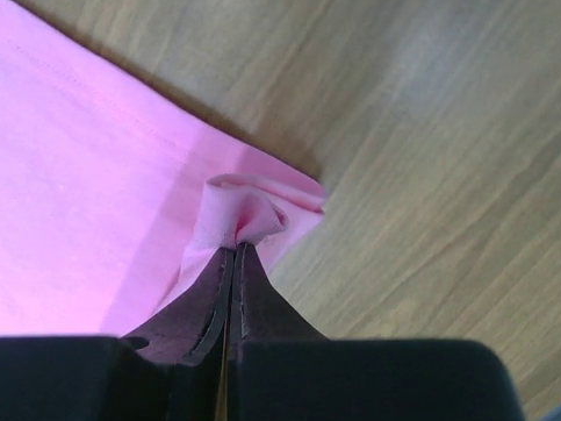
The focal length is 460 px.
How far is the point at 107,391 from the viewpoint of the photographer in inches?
1.25

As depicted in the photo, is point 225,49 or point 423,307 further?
point 423,307

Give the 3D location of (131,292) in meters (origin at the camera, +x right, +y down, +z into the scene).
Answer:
(-0.078, 0.043, 0.236)

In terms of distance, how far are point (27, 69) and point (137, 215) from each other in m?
0.079

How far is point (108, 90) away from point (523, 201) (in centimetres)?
18.9

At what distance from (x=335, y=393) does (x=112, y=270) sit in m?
0.218

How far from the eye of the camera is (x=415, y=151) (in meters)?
0.201

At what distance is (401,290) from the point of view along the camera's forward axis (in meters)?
0.234

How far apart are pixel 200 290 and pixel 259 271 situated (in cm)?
2.0

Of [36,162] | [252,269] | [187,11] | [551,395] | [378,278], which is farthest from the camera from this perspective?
[551,395]

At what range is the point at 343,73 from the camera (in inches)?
7.33

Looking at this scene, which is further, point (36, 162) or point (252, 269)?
point (36, 162)

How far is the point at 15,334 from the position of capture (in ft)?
0.817

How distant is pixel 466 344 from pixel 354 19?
165mm

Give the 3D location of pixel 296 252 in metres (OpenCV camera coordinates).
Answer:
(0.008, 0.020, 0.225)

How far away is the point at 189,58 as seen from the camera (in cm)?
18.3

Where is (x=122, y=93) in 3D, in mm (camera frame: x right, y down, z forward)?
(-67, -49, 189)

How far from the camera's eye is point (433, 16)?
0.177 meters

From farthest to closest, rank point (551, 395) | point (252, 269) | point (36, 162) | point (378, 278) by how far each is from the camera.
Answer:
point (551, 395)
point (378, 278)
point (36, 162)
point (252, 269)

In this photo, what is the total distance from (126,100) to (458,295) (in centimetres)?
18.4

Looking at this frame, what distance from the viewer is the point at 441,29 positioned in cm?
17.9

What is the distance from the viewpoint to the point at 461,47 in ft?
0.597

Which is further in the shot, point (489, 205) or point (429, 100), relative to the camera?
point (489, 205)
